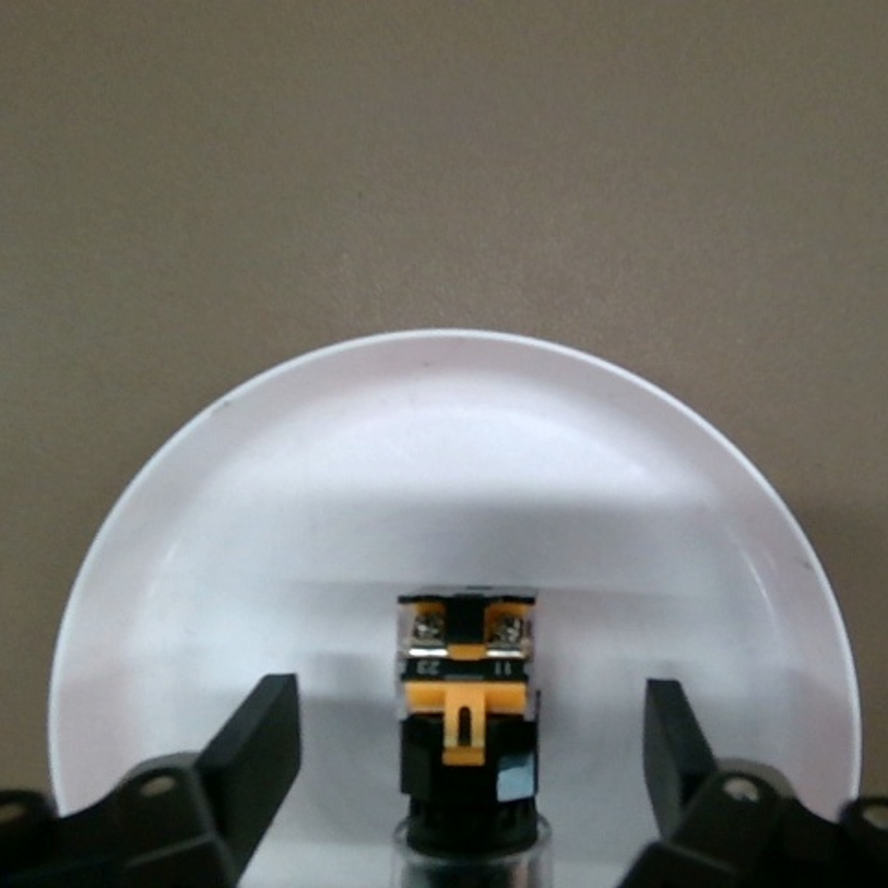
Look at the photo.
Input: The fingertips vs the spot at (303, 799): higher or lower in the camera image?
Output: Higher.
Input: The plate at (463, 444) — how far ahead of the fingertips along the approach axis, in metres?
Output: 0.015 metres.
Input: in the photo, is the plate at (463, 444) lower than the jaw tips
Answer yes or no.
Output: No.
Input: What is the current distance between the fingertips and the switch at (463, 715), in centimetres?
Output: 2.5 centimetres.
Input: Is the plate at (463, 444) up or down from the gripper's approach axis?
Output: Up.
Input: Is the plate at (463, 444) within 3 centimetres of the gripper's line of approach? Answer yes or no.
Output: No.
